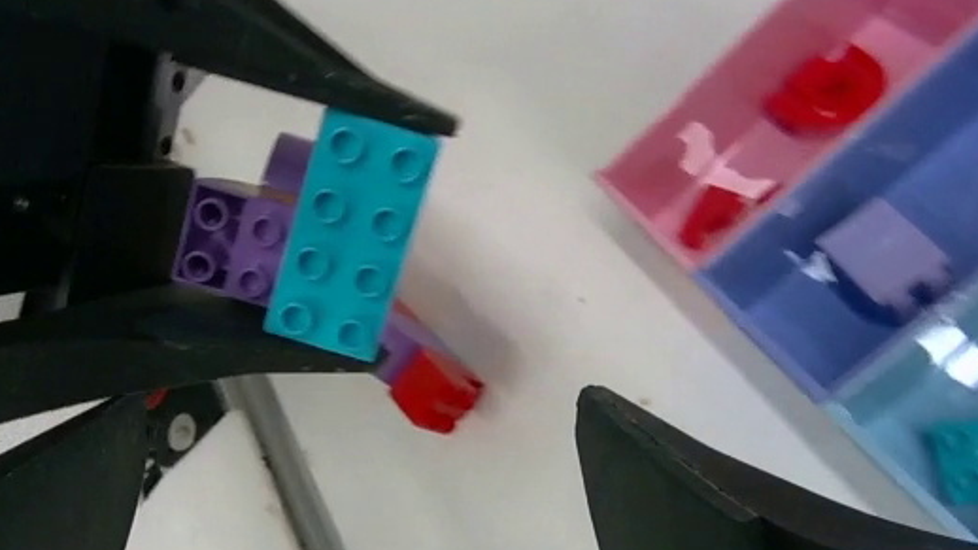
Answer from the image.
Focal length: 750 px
[request] Along the approach direction, how far is the purple brick at pixel (259, 246) past the fingertips?
a. 11 centimetres
b. 7 centimetres
c. 5 centimetres
d. 16 centimetres
[reply] b
[request] For the purple lego at pixel (876, 248), what's the left/right correction for the gripper?
a. 22 centimetres to the left
b. 22 centimetres to the right
[reply] b
[request] Side offset from my fingertips to the purple brick at pixel (259, 246)?
a. 3 centimetres to the left
b. 3 centimetres to the right
[reply] a
[request] In gripper-forward terms, how far away is the red lego at pixel (435, 390) from the tips?
a. 14 centimetres
b. 7 centimetres
c. 21 centimetres
d. 10 centimetres
[reply] a
[request] I need to center on the red lego at pixel (435, 390). Shift left or right?
a. left
b. right
[reply] b
